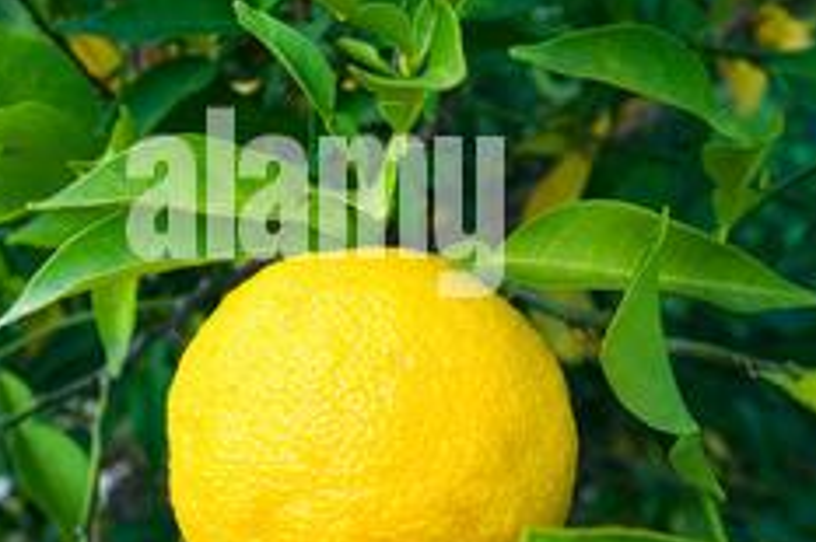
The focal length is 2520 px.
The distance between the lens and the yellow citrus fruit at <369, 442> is forty-six centimetres.
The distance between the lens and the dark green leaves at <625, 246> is forty-six centimetres.
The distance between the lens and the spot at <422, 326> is forty-seven centimetres.
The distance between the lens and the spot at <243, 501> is forty-seven centimetres.
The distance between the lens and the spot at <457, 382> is forty-six centimetres.
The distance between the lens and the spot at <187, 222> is forty-seven centimetres.
